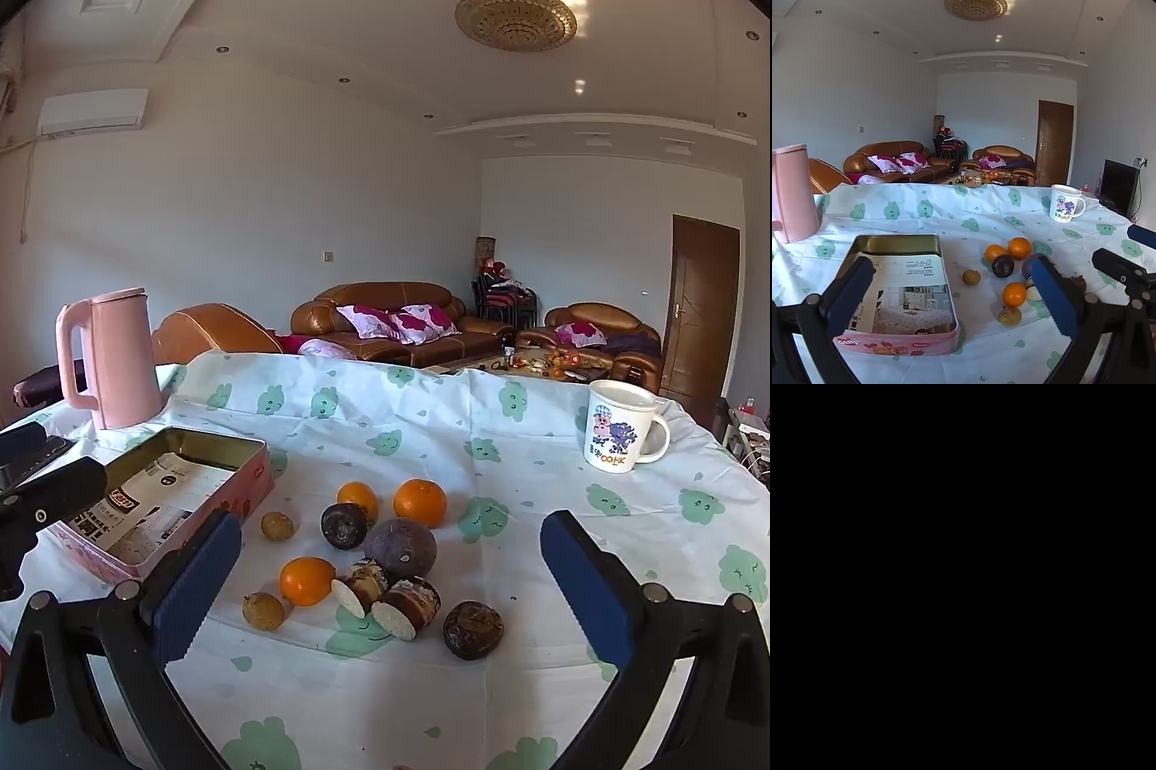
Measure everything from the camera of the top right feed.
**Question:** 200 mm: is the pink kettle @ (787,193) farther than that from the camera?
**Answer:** yes

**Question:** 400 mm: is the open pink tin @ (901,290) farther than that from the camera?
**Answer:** no

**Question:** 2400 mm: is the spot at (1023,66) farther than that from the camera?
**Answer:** yes

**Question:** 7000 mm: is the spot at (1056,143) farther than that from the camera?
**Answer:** no

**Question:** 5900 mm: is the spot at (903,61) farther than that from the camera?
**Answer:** no

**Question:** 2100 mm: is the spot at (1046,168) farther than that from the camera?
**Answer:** yes

